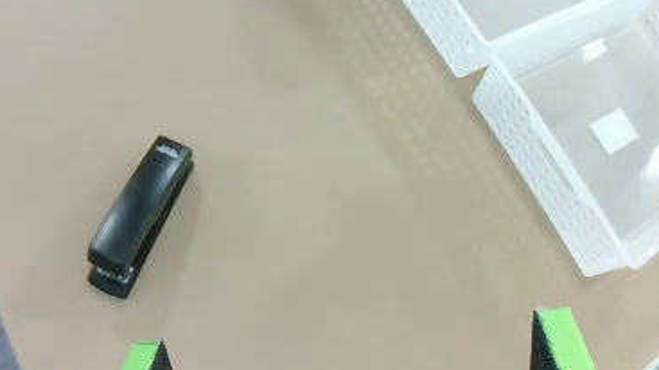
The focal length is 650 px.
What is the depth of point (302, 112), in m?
0.546
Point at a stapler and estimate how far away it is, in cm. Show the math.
Pixel: (140, 216)
Edge pixels: (99, 288), (173, 142)
Apparent span = sqrt((173 - 99)^2 + (288 - 142)^2) = 164 px
Real span: about 11.9 cm
Depth = focal length * real span / apparent span = 650 * 11.9 / 164 = 47.2 cm
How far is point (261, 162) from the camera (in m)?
0.522
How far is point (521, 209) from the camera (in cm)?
54.2
